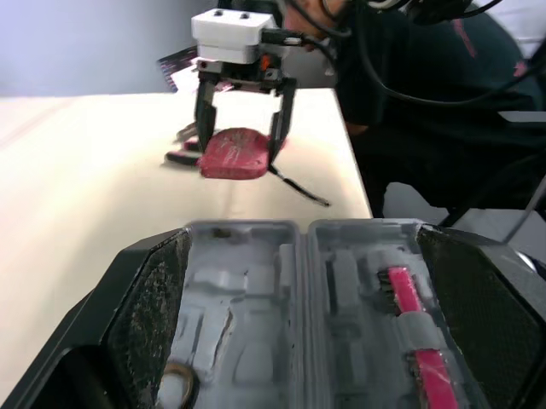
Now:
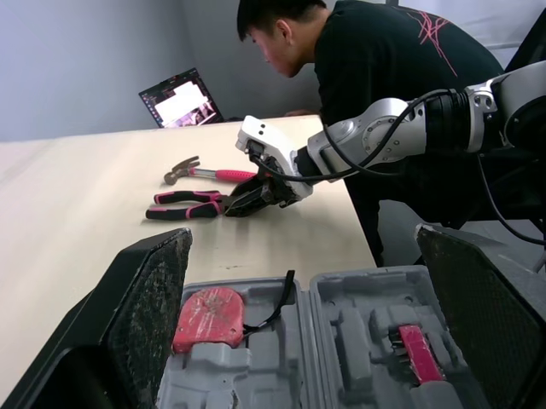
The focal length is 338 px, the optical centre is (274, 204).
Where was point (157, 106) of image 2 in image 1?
[173, 75]
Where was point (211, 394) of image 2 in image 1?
[208, 309]
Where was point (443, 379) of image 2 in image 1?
[423, 311]
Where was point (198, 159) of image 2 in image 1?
hidden
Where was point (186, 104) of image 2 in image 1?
hidden
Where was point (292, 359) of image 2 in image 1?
[285, 286]
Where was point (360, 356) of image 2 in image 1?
[349, 288]
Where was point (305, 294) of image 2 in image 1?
[303, 236]
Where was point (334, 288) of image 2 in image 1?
[332, 234]
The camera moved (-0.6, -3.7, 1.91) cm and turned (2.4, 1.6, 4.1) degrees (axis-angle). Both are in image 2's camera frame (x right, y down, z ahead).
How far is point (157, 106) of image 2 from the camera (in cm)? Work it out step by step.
Same point in image 1: (173, 75)
Lens distortion: small
Corrected for the turn = (173, 75) rotated by (-2.4, -1.6, -4.1) degrees = (156, 98)
Parallax in y = 98 - 106 = -8 px, too small to triangulate
Depth ≈ 93.4 cm
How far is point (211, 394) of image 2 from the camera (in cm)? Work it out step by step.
Same point in image 1: (208, 309)
Lens distortion: small
Corrected for the turn = (208, 309) rotated by (-2.4, -1.6, -4.1) degrees = (205, 330)
Parallax in y = 330 - 394 = -64 px
Pixels from centre = 330 - 204 = 126 px
Depth = (focal length · move down - pixels from centre · move ahead) / parallax = (338 · (-3.7) - 126 · 1.91) / (-64) = (-1250.6 - 240.66) / (-64) = -1491.26 / (-64) = 23.3 cm
